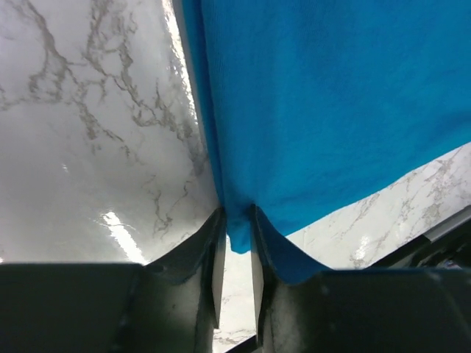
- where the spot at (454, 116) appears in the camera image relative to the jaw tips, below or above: above
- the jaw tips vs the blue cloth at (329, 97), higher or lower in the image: lower
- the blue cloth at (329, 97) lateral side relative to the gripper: right
